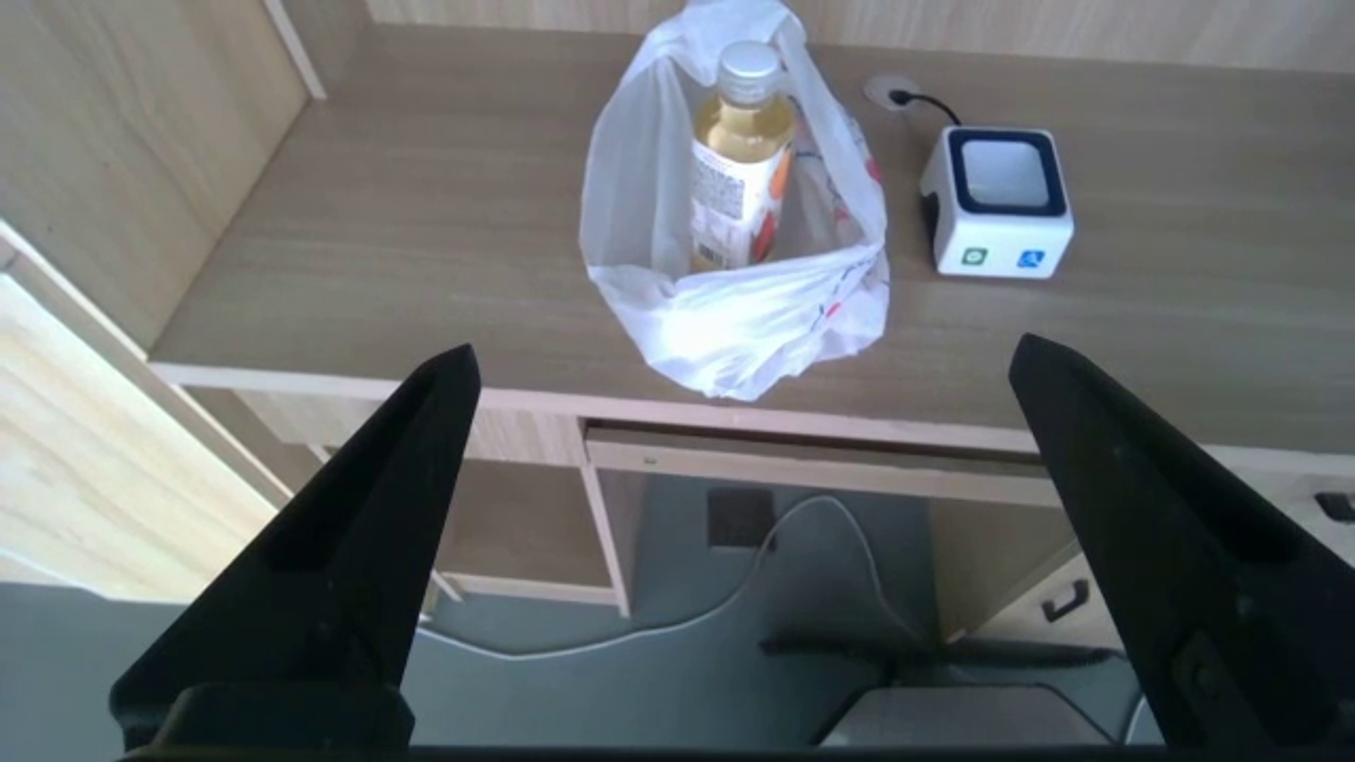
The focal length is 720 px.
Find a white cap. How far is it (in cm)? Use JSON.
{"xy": [750, 62], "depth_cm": 42.0}
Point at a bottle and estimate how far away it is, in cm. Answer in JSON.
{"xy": [746, 117], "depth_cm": 43.7}
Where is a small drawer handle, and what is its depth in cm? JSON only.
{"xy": [1055, 612], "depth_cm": 79.5}
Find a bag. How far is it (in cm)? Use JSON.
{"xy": [731, 329], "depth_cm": 43.7}
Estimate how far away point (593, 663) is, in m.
1.038
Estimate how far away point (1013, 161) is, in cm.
53.8
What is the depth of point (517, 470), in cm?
108.9
